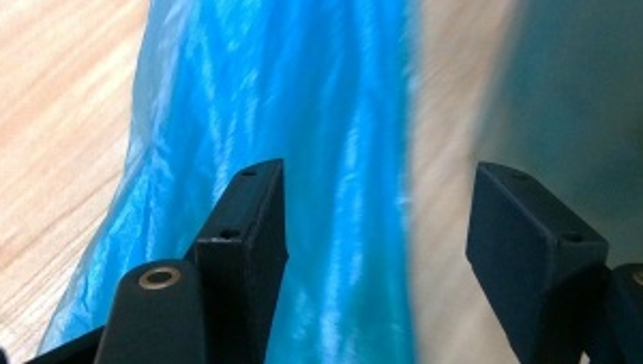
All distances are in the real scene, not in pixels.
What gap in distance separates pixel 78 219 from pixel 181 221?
3.6 cm

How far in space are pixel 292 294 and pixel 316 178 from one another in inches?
1.69

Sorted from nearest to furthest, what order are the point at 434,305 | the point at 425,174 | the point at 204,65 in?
the point at 434,305 → the point at 425,174 → the point at 204,65

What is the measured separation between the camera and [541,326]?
0.075 meters

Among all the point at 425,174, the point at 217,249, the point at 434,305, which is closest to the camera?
the point at 217,249

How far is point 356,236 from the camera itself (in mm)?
162

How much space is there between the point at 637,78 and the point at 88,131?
0.225 metres

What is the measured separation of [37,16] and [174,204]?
0.379 ft

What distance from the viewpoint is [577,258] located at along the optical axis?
71mm

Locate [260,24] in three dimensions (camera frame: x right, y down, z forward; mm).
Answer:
(-26, -69, 204)

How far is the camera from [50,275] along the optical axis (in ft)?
0.511

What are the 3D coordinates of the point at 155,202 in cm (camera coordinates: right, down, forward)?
(-5.9, 0.7, 16.7)

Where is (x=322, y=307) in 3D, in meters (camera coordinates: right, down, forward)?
(0.000, 0.041, 0.151)

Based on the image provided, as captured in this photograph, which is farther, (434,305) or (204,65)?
(204,65)

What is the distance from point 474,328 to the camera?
0.485ft

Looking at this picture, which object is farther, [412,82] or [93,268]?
[412,82]

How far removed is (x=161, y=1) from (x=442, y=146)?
0.460ft

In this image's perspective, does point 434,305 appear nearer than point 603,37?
Yes

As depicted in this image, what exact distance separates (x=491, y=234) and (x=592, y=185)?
10.3 centimetres

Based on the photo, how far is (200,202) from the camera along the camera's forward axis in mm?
167

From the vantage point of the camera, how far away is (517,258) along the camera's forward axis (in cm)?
8.2

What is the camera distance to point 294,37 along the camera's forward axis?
0.201m

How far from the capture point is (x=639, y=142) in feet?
0.584
